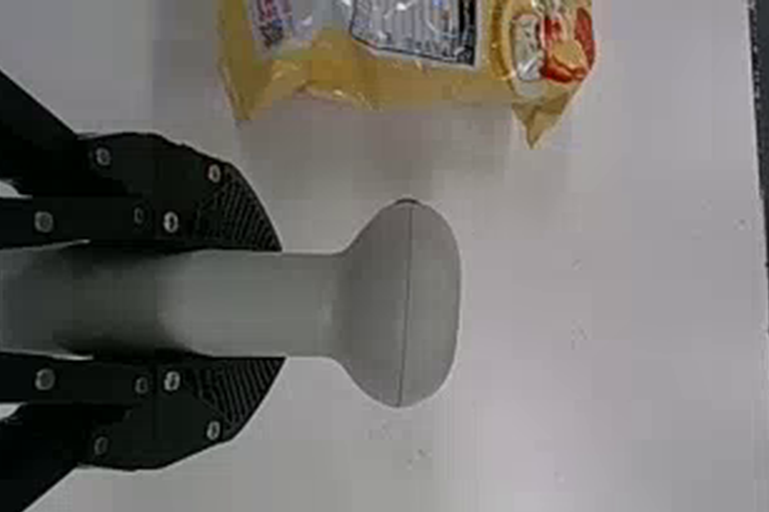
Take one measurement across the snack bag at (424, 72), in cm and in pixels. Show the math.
Actual size: about 18.4 cm
Edge pixels: (223, 72), (587, 72)
Apparent size = 587 - 223 = 364 px
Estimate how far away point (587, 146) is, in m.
0.405
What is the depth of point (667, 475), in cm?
43.8
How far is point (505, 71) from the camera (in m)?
0.271
